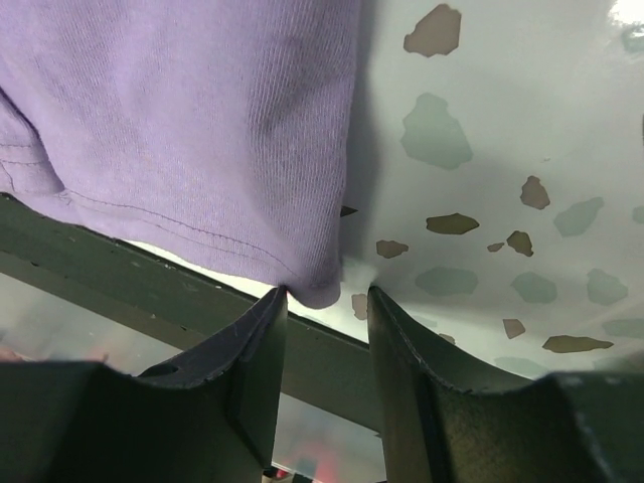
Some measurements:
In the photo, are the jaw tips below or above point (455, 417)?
above
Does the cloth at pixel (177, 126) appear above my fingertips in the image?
yes
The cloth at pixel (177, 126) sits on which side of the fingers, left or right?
left
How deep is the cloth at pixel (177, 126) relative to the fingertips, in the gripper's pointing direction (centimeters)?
approximately 1.1 centimeters
